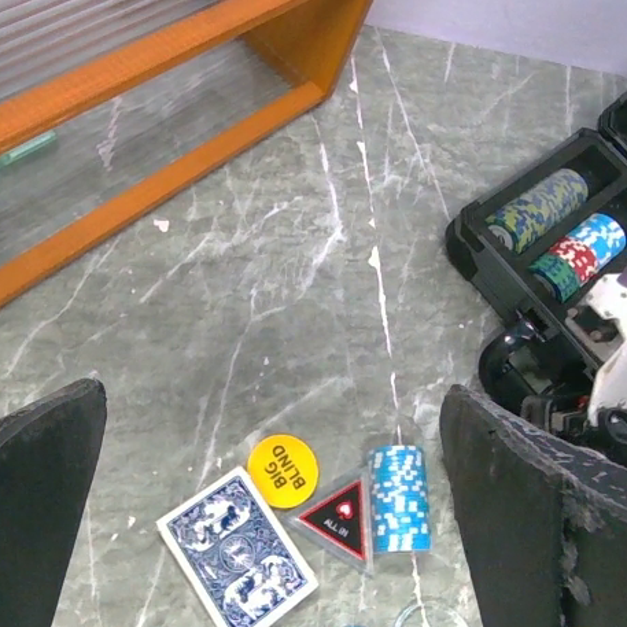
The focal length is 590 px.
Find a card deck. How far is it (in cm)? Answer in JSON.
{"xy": [240, 559], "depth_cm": 36.6}
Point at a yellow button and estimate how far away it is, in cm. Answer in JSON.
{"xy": [280, 463], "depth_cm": 40.9}
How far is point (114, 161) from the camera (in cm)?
47.6
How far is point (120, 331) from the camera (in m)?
0.42
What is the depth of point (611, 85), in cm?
69.1
